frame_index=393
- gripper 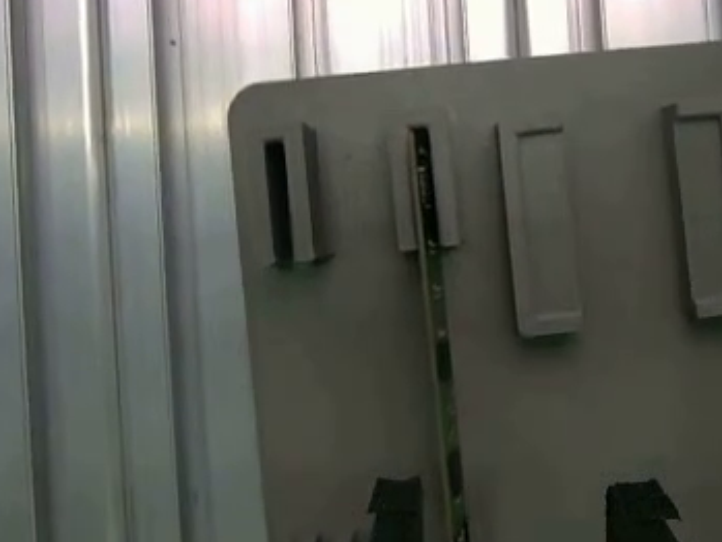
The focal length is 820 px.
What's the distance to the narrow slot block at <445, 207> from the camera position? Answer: ~203 mm
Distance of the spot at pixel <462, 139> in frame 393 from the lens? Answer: ~221 mm
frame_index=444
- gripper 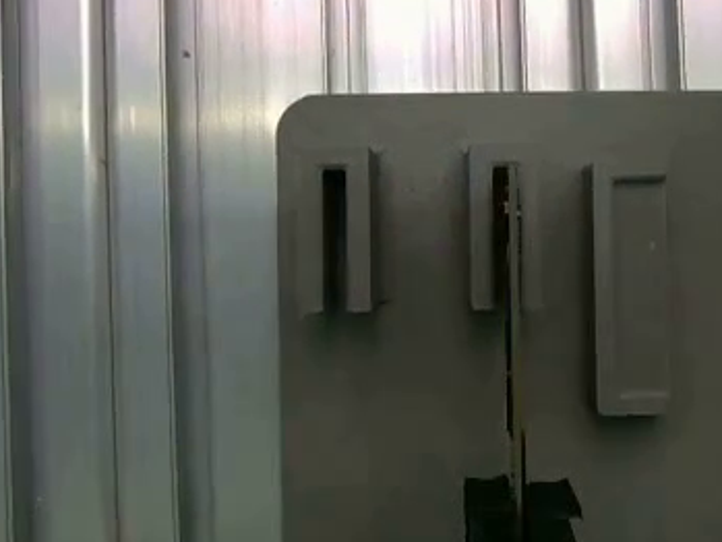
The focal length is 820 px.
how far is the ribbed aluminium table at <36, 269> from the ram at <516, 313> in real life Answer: ~121 mm
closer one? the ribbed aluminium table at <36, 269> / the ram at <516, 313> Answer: the ram
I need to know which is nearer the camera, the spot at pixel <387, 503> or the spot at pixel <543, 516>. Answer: the spot at pixel <543, 516>
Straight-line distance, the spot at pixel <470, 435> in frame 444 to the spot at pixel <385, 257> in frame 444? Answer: ~47 mm
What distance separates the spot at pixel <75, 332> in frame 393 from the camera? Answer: ~246 mm
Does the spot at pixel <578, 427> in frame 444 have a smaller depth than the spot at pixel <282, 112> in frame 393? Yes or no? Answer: yes
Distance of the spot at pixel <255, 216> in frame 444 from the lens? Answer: ~208 mm
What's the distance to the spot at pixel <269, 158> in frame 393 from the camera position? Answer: ~209 mm
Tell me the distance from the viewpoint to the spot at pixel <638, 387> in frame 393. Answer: ~222 mm
